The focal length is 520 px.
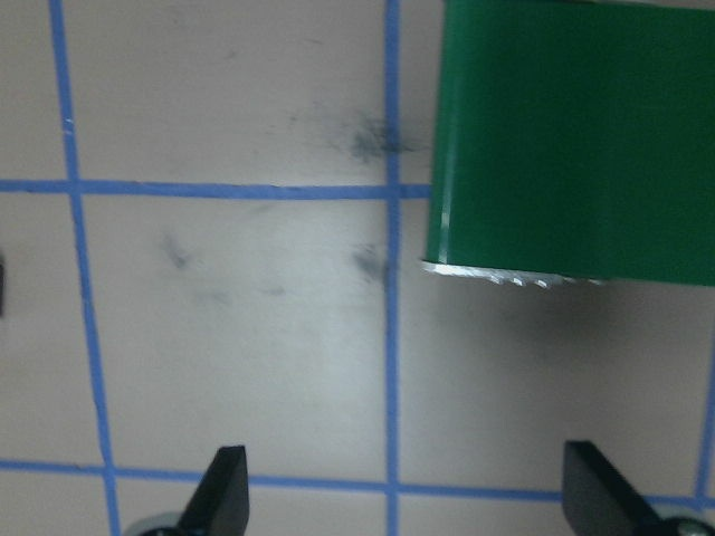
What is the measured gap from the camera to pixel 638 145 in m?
0.29

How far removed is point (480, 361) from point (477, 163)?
167 millimetres

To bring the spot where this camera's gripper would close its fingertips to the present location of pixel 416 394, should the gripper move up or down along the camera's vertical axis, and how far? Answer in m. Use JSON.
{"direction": "down", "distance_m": 0.042}

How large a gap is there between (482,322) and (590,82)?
0.600 ft

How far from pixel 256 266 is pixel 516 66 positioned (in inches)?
9.00

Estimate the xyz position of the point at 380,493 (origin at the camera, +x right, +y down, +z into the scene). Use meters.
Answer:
(0.015, 0.187, 0.427)

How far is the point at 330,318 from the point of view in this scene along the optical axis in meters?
0.40

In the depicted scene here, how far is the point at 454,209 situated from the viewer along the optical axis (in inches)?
12.01

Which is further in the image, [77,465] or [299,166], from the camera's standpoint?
[77,465]

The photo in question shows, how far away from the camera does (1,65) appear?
38.1cm

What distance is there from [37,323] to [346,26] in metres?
0.34

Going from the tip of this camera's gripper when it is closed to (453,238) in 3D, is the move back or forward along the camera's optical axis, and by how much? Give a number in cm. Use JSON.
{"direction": "forward", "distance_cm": 14.8}

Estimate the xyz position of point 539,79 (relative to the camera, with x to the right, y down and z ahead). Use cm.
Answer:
(9.8, -10.5, 28.8)

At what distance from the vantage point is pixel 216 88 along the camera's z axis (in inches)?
14.68

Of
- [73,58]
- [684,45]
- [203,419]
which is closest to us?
[684,45]

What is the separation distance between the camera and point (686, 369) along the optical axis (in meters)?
0.39

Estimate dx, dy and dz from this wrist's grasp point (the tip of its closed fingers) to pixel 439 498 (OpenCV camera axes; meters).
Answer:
(0.052, 0.132, 0.264)

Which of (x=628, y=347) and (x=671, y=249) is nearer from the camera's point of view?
(x=671, y=249)

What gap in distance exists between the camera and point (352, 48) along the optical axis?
36.0 cm

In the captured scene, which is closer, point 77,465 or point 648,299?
point 648,299

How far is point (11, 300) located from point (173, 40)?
9.71 inches

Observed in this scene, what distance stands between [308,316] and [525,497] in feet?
0.75

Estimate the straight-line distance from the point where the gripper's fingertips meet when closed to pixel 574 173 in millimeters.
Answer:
208

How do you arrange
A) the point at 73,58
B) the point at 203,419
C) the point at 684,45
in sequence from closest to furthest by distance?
the point at 684,45
the point at 73,58
the point at 203,419

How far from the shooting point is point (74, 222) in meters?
0.40

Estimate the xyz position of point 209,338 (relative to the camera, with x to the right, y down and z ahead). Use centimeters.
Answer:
(-12.2, 5.7, 41.2)

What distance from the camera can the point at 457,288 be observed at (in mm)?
389
